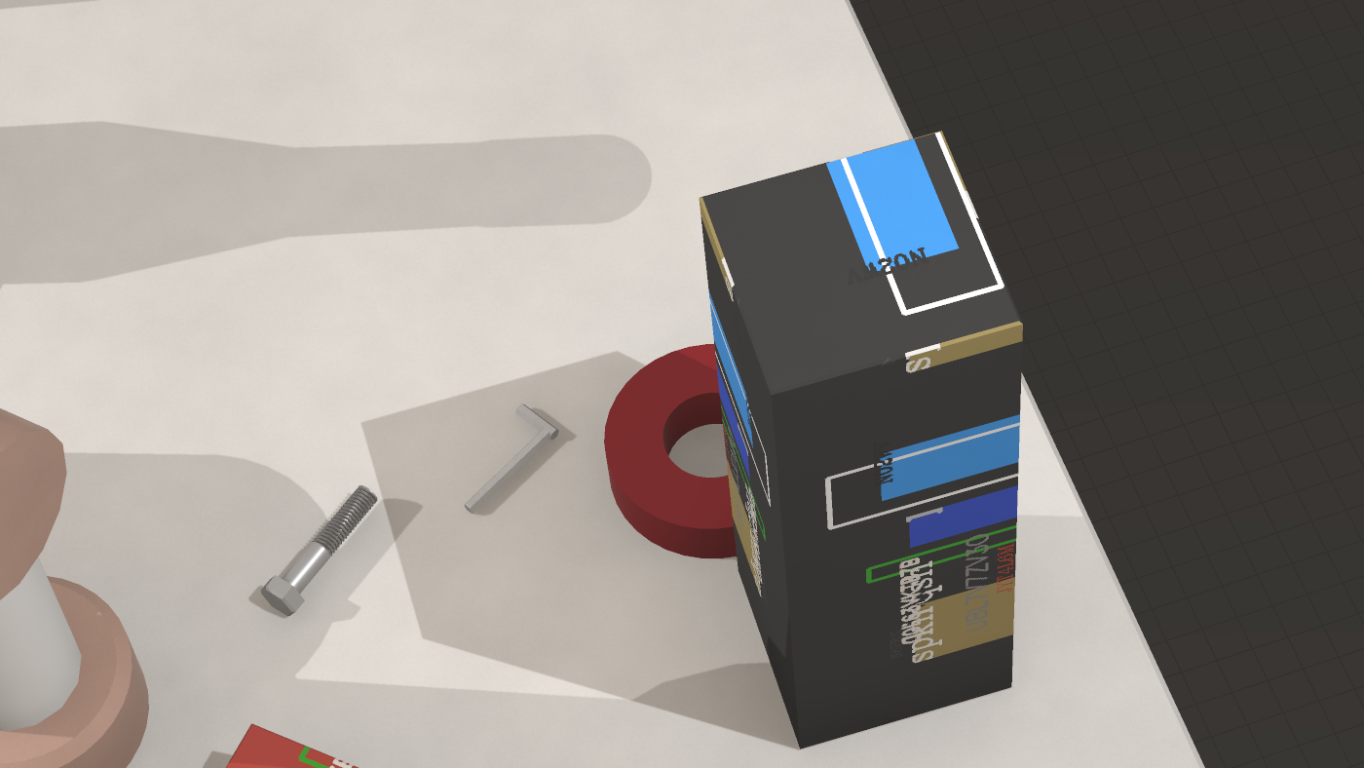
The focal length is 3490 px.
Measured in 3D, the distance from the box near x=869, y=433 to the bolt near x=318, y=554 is 24.9cm.
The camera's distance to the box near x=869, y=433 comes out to 93.3cm.
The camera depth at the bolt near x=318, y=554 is 111.4cm.
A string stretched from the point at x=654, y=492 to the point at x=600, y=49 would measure 19.6cm.
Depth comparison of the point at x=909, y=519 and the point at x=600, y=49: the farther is the point at x=600, y=49.
